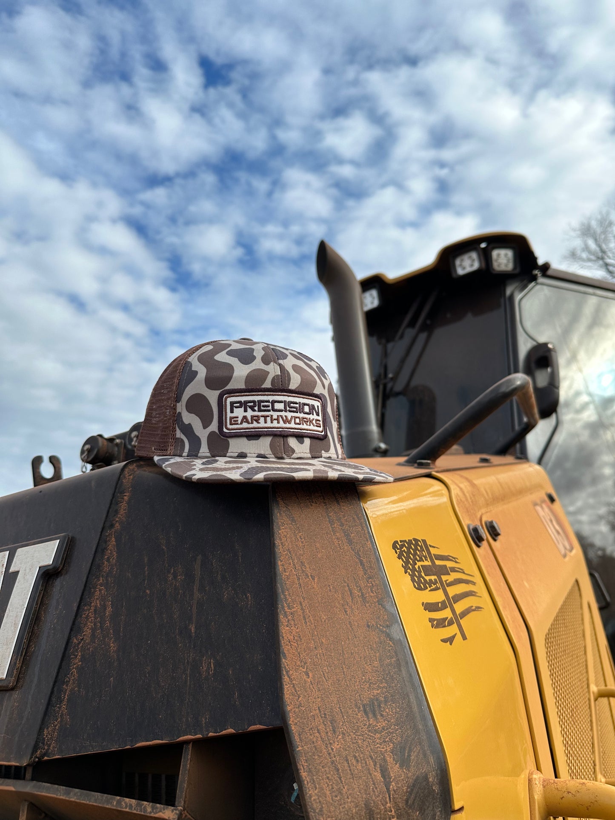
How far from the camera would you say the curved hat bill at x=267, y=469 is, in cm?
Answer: 81.8
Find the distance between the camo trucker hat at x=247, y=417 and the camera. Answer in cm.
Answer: 87.0
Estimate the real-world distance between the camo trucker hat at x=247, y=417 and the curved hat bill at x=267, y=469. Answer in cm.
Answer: 7.2
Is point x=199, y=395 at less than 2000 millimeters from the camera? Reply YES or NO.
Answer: YES
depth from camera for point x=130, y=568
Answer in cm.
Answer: 84.8
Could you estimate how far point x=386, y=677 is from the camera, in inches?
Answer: 30.0
